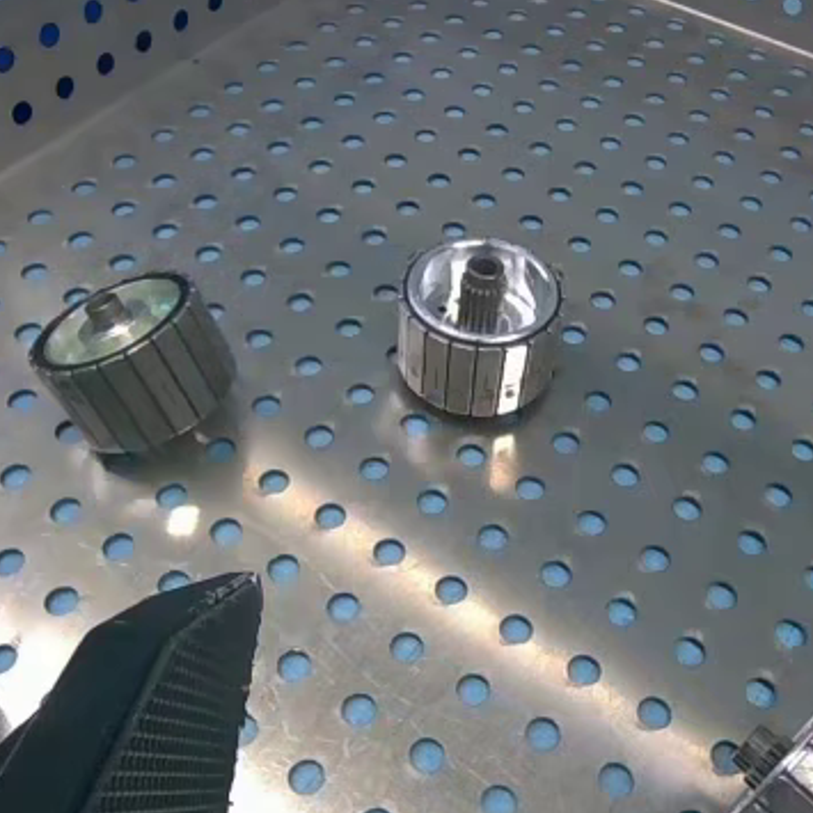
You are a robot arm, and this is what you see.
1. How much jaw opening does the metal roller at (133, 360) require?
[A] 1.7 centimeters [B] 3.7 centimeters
B
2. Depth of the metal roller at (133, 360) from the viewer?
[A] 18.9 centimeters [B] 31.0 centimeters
A
